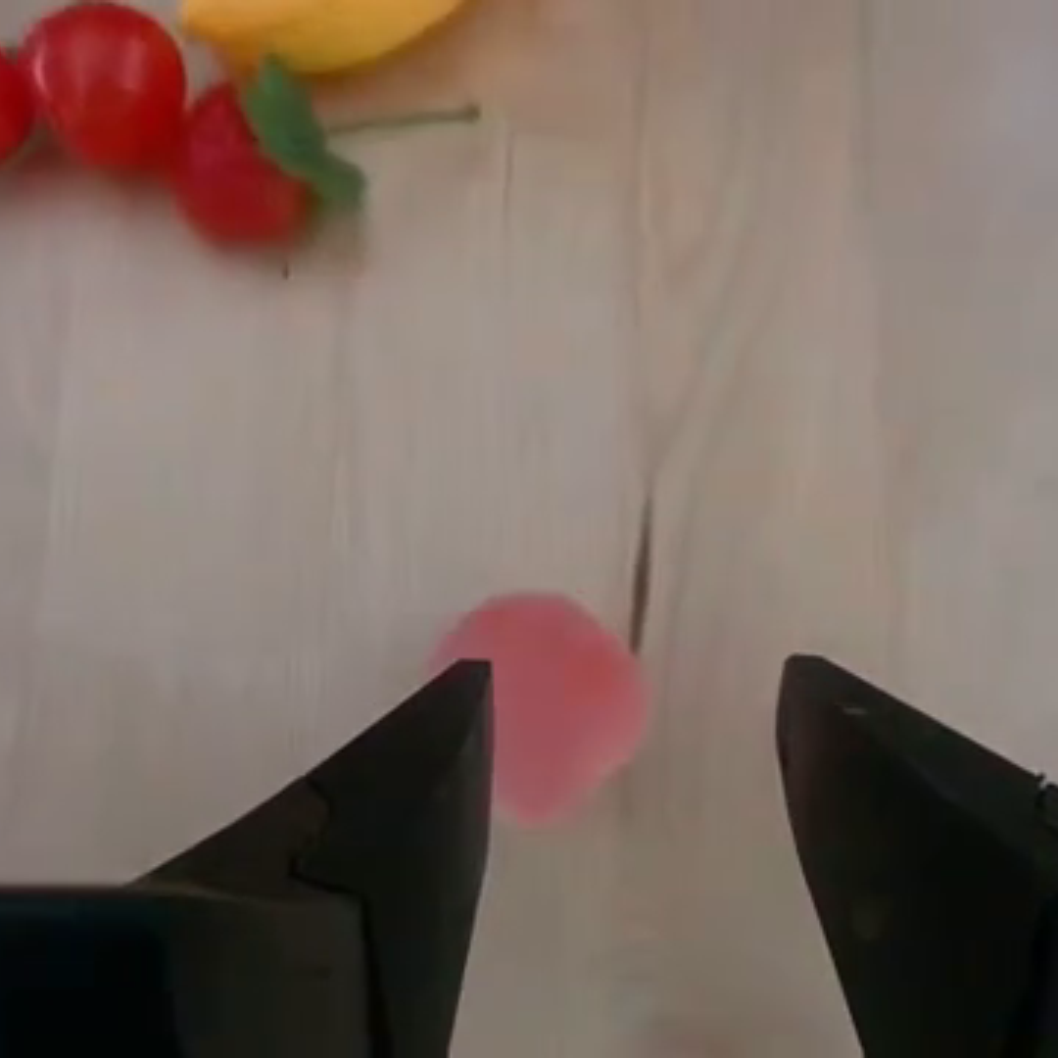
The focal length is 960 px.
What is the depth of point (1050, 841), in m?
0.064
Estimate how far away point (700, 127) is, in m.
0.173
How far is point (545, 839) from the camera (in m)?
0.147
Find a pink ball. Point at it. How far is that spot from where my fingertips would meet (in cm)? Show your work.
Where the fingertips would meet: at (614, 705), depth: about 11.0 cm
Pink ball: at (565, 674), depth: about 14.5 cm
Ahead = object depth - fingertip depth = 14.5 - 11.0 = 3.5 cm
Right of the fingertips: about -0.4 cm
Down from the fingertips: about 0.2 cm
Total distance = sqrt(ahead^2 + right^2 + down^2) = sqrt(3.5^2 + (-0.4)^2 + 0.2^2) = 3.5 cm
